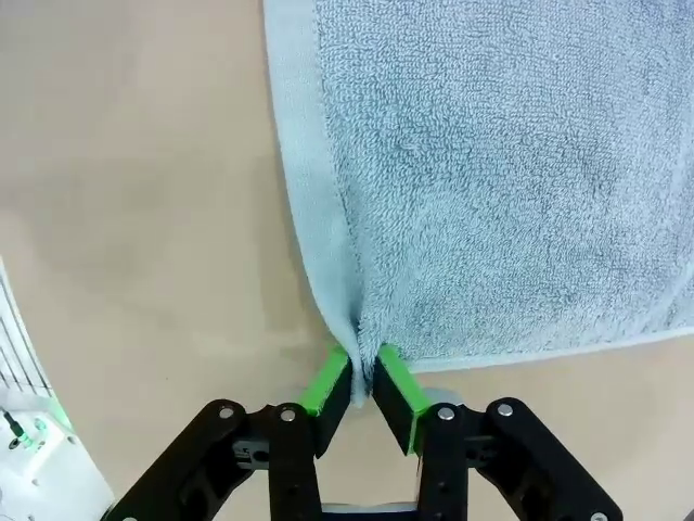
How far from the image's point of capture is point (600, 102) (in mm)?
112

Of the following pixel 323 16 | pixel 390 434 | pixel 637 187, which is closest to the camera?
pixel 323 16

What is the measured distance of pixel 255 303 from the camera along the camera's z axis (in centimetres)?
14.4

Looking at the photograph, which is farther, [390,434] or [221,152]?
[390,434]

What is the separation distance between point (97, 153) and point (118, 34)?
4.5 centimetres

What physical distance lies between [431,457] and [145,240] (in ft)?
0.395

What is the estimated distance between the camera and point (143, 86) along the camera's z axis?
111mm

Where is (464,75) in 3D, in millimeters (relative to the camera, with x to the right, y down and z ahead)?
(37, -62, 111)

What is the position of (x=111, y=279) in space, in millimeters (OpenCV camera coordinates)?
(-97, 4, 140)

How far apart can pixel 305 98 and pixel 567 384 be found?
0.167 metres

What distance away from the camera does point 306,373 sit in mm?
157

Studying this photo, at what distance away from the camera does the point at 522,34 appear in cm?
10.4

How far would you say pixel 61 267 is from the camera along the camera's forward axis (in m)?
0.138

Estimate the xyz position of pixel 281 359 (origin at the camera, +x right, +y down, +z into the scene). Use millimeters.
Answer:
(-27, 36, 154)

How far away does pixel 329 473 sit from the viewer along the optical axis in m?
0.185

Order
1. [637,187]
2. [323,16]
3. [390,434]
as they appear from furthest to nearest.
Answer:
1. [390,434]
2. [637,187]
3. [323,16]

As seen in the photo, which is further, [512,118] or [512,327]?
[512,327]

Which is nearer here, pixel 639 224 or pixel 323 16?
pixel 323 16

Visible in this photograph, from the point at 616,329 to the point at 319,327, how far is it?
0.134m

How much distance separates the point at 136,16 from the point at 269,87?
0.057 m

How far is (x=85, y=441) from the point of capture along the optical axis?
183 mm

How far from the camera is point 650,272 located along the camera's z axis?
139 millimetres

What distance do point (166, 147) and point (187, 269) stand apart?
4.6cm
